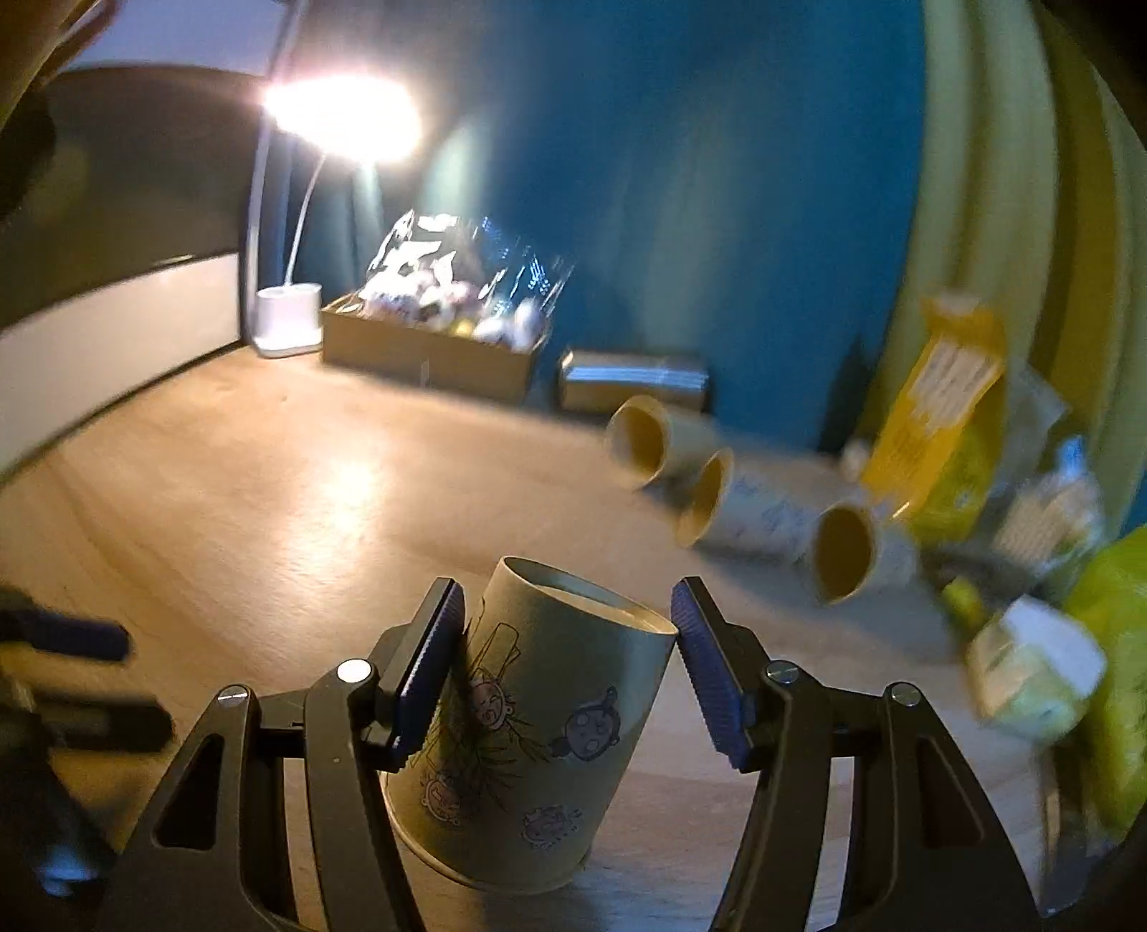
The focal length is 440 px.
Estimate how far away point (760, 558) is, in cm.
31.2
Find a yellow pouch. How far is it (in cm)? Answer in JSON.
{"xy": [930, 470], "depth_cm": 33.8}
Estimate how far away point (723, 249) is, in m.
0.460
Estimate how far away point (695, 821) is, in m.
0.141
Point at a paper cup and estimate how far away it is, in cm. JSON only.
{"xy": [639, 438], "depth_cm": 40.2}
